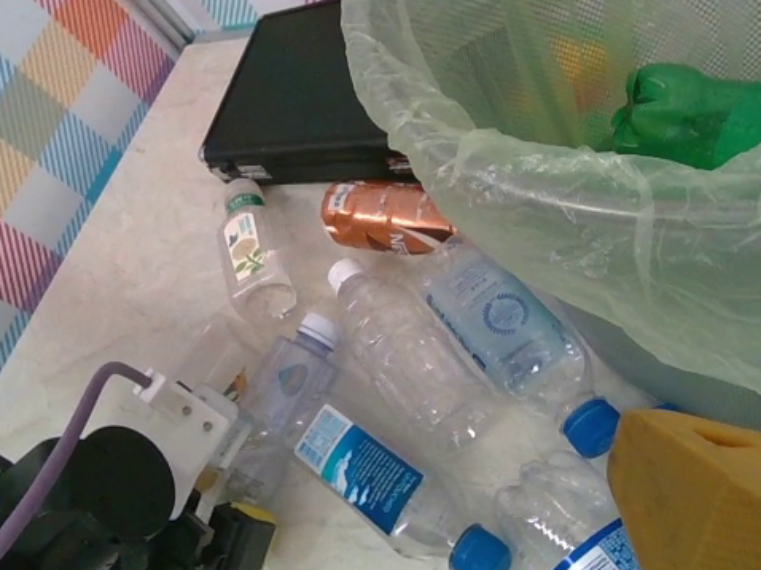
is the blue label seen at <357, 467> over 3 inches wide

No.

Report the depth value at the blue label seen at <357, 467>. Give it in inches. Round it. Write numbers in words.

Fifteen inches.

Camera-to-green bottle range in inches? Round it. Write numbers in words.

Fourteen inches.

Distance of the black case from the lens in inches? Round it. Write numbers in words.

Twenty-three inches.

